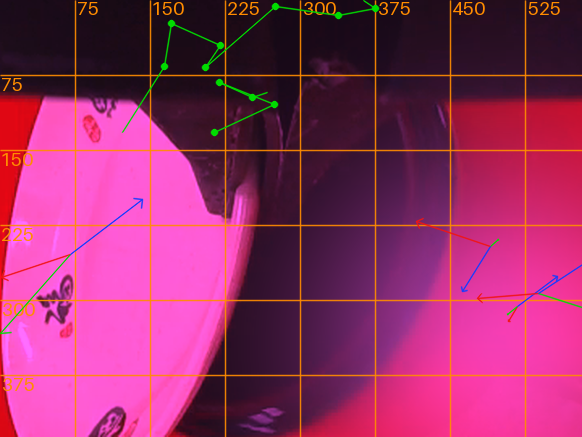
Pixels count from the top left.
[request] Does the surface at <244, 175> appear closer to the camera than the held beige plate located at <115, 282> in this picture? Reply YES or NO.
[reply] YES
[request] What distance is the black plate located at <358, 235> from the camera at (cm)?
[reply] ~18.9 cm
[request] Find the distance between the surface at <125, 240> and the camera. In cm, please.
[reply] ~18.7 cm
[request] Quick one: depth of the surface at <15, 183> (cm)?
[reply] ~32.3 cm
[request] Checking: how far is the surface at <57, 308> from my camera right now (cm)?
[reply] ~20.2 cm
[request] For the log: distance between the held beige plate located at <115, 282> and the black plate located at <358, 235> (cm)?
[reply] ~7.3 cm
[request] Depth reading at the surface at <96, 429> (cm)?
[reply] ~16.3 cm
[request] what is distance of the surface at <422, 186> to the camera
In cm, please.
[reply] ~17.7 cm
